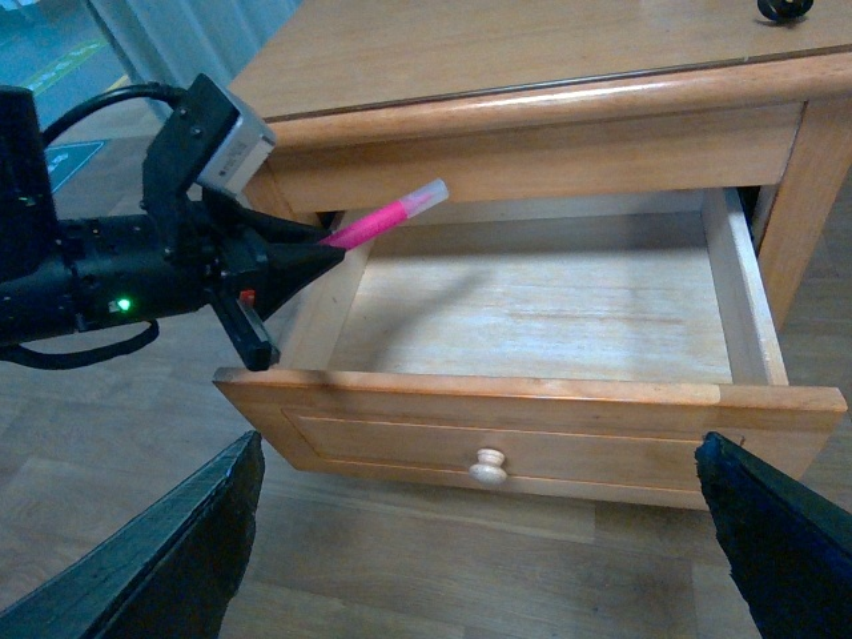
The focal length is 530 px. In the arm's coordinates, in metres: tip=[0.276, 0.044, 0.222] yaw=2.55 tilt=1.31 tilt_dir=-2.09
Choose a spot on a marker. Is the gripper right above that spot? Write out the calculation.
Marker: pixel (378, 217)
Going straight down, the gripper lands: below the picture
Error right in the picture: about -0.070 m
Error up in the picture: about 0.248 m
Picture right, in the arm's axes = (cos(yaw), sin(yaw)) = (cos(2.55), sin(2.55)) = (-0.830, 0.558)
Picture up, in the arm's axes = (-sin(yaw), cos(yaw)) = (-0.558, -0.830)
Move = error right * picture right + error up * picture up = -0.070 * (-0.830, 0.558) + 0.248 * (-0.558, -0.830) = (-0.080, -0.245) m
New position = tip + move = (0.276, 0.044) + (-0.080, -0.245) = (0.196, -0.201) m
Distance to move = sqrt((-0.080)^2 + (-0.245)^2) = 0.258 m
Lined up (within 0.02 m)? 0.258 >= 0.02, so no
